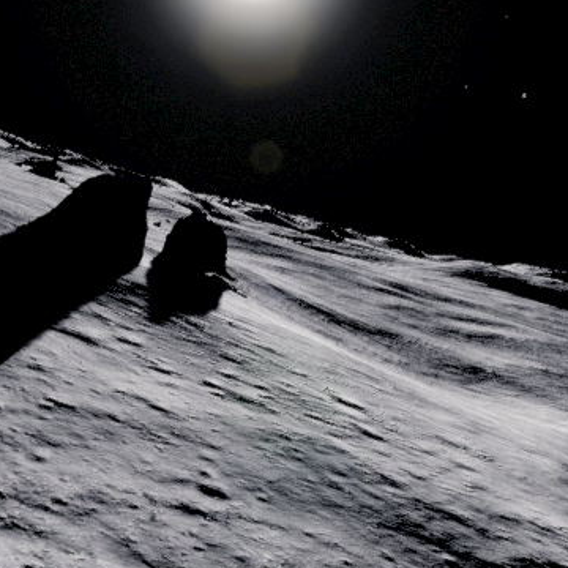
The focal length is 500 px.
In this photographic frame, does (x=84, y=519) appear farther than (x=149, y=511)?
No

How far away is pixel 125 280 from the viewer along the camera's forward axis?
30474 millimetres

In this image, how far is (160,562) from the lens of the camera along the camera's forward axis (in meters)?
10.3

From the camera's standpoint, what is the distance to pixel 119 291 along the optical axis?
27.9 metres

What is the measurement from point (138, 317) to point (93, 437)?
1176 cm

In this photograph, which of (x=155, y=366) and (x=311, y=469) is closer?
(x=311, y=469)

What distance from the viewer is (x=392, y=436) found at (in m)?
20.9

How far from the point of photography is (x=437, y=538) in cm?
1461

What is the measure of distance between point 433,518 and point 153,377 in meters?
9.77

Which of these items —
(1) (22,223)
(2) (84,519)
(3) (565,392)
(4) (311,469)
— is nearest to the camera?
(2) (84,519)

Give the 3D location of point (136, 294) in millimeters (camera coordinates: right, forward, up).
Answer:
(-8310, 28512, -480)

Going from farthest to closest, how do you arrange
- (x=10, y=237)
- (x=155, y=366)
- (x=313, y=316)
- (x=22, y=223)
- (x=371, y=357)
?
(x=313, y=316) → (x=371, y=357) → (x=22, y=223) → (x=10, y=237) → (x=155, y=366)

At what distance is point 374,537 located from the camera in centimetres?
1359

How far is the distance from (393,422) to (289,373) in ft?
16.4

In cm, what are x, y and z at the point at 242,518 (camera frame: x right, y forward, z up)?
(-98, 1240, -524)

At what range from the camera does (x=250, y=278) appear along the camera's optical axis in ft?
242

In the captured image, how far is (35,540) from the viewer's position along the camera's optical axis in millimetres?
9732

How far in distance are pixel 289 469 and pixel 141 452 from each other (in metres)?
4.29

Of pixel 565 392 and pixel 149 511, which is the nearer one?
pixel 149 511

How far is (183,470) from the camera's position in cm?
1337

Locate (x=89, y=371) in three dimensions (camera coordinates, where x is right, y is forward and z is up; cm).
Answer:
(-640, 1698, -279)

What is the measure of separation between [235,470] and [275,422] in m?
3.98

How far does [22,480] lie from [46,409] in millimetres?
3073
